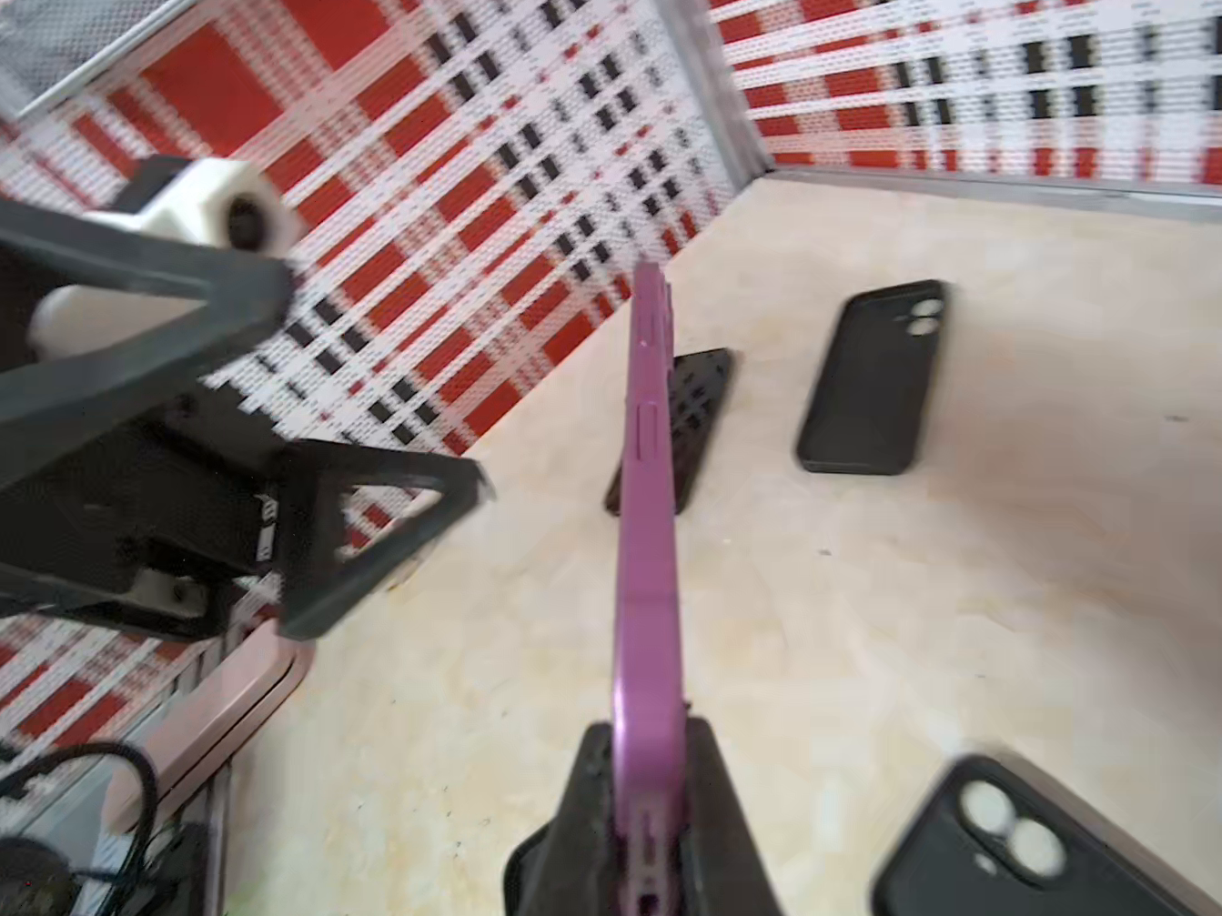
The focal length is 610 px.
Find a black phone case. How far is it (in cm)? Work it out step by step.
Pixel: (869, 394)
Edge pixels: (822, 363), (928, 388)
Size in the image = √((928 - 822)² + (388 - 363)²) = 109 px
Real size ≈ 7.3 cm
Depth = focal length × real size / size in the image = 610 × 7.3 / 109 = 40.9 cm
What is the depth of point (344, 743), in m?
0.439
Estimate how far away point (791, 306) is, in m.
0.504
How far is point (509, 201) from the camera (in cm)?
63.5
